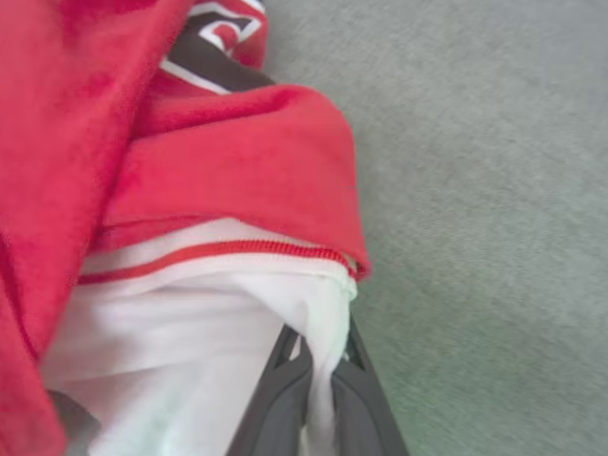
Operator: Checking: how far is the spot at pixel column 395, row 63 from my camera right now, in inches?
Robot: About 7.0 inches
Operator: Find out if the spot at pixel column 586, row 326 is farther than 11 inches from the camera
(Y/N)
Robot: N
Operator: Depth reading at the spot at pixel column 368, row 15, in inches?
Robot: About 7.4 inches
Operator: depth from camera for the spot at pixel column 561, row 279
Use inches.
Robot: About 5.6 inches
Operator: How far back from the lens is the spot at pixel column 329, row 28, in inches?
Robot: About 7.4 inches
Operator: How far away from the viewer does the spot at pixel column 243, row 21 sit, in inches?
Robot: About 6.3 inches
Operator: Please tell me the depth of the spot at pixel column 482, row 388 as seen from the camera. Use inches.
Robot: About 5.2 inches
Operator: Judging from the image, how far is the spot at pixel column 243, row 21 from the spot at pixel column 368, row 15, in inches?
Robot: About 2.5 inches
